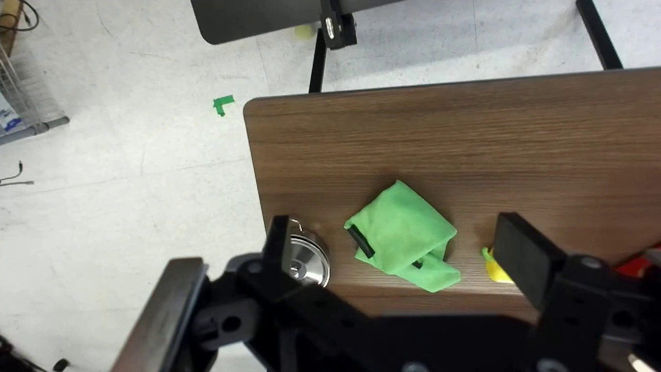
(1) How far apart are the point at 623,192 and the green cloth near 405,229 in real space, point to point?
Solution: 252 mm
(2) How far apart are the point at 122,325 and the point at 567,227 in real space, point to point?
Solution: 2006 mm
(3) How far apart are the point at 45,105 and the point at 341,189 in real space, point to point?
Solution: 1455 mm
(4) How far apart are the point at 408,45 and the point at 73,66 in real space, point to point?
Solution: 1158 mm
